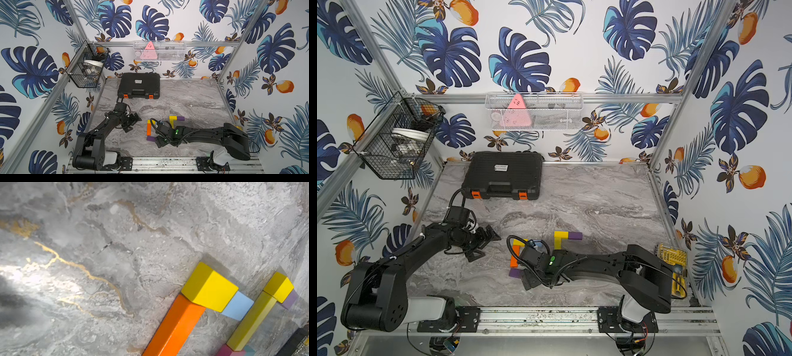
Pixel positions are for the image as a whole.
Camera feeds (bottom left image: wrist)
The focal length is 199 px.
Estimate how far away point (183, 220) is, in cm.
13.5
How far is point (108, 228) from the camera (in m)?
0.108
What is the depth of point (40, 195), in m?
0.085
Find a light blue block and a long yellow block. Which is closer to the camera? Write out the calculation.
Light blue block: pixel (238, 306), depth: about 21.3 cm
Long yellow block: pixel (252, 322), depth: about 27.7 cm
Comparison: 21.3 < 27.7
Closer to the camera: light blue block
